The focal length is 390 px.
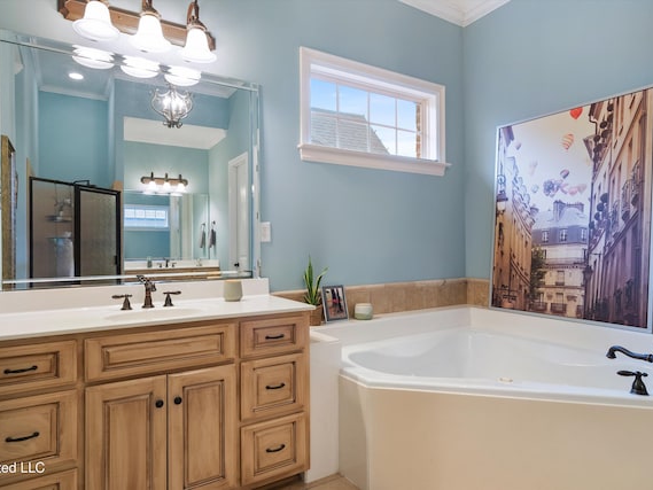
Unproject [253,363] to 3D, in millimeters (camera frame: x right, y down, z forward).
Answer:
(-324, 519, 1703)

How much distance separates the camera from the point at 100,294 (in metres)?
1.82

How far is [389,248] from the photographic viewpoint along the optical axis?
2873 millimetres

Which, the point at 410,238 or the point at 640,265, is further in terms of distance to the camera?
the point at 410,238

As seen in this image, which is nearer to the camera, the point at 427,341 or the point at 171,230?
the point at 171,230

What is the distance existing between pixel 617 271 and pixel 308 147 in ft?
6.34

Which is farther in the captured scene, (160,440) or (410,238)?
(410,238)

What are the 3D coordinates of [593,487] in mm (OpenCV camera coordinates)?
(950, 863, 1432)

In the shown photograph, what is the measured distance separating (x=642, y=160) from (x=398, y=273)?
154cm

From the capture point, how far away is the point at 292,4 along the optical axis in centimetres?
245

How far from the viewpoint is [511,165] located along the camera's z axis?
9.48 ft

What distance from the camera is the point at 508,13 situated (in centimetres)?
293

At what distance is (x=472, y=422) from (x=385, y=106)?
2.23 meters

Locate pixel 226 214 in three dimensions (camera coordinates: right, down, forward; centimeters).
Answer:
(-57, -18, 221)

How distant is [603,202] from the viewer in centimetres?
236

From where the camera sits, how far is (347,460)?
6.40 feet

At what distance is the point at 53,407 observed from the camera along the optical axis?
1296 mm

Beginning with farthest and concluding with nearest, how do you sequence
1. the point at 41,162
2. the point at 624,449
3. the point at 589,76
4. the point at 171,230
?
the point at 589,76
the point at 171,230
the point at 41,162
the point at 624,449

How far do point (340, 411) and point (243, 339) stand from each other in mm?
681

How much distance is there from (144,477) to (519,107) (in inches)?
124

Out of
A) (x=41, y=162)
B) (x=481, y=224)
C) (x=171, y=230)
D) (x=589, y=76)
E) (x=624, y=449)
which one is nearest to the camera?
(x=624, y=449)

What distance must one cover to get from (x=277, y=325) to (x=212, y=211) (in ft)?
2.61

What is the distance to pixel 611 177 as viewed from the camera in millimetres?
2337
